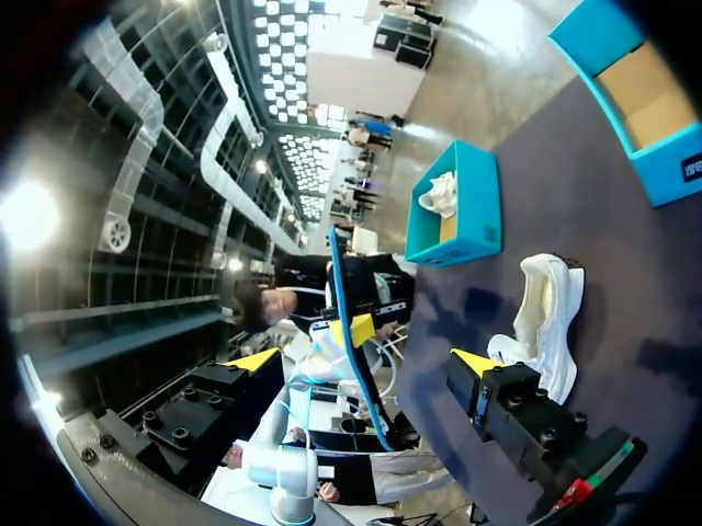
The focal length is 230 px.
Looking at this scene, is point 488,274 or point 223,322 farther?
point 223,322

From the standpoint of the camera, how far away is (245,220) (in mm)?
6473

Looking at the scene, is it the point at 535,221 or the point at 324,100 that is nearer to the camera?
the point at 535,221

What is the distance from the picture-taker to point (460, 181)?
1.659 feet

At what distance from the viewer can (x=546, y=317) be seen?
31.0 centimetres

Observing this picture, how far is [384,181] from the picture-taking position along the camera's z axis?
20.719ft

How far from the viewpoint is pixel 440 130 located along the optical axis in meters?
2.884

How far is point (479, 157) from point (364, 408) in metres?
3.862

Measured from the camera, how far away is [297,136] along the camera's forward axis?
6.442 metres

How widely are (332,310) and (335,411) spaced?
440.2 cm

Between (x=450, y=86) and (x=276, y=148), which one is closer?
(x=450, y=86)

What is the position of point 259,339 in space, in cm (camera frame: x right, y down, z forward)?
(-347.9, 227.2, 670.1)

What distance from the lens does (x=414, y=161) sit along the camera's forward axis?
3969 millimetres

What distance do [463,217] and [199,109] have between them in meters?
5.746

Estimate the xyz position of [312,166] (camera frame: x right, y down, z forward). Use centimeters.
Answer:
(-183.5, -348.5, 709.4)

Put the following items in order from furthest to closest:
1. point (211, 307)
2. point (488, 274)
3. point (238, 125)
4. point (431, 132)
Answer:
point (211, 307), point (238, 125), point (431, 132), point (488, 274)

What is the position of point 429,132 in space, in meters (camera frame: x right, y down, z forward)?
(1.065, -2.329, 3.320)

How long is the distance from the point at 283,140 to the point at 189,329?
21.092 feet

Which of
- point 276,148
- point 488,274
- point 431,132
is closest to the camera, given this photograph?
point 488,274

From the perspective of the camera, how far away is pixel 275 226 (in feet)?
24.521

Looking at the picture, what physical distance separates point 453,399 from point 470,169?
0.650 m

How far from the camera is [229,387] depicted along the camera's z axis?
0.063 meters

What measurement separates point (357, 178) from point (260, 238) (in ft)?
12.704
